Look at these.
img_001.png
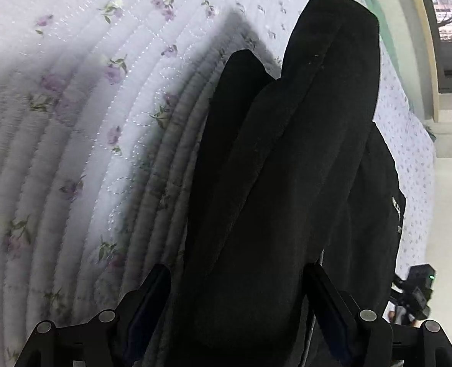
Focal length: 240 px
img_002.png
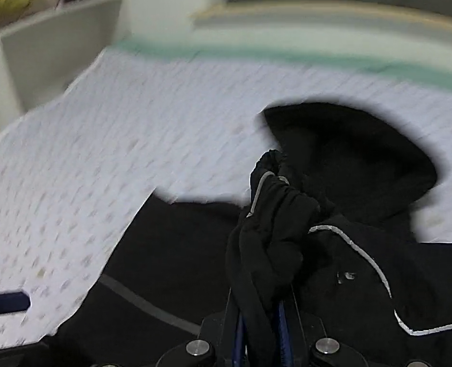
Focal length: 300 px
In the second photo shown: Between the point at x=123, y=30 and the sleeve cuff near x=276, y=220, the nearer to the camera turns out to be the sleeve cuff near x=276, y=220.
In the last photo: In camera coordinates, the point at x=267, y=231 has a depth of 122 millimetres.
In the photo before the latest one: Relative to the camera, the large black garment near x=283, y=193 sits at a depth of 98 millimetres.
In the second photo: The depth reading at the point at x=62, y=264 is 406 millimetres.
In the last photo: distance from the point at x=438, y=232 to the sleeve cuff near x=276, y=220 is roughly 351 millimetres
